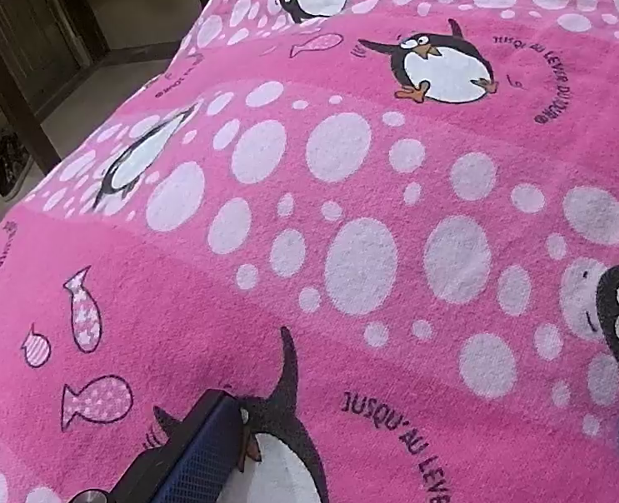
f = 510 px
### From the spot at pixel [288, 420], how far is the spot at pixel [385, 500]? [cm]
About 2.7 centimeters.

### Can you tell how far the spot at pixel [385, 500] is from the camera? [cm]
Depth: 9.5 centimeters.

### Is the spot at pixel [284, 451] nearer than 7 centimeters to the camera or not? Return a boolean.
False

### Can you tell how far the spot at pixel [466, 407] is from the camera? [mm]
The camera is 102 millimeters from the spot at pixel [466, 407].

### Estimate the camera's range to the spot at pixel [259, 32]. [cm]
Roughly 26.9 centimeters.

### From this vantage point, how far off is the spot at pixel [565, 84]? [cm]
Roughly 14.7 centimeters from the viewpoint.

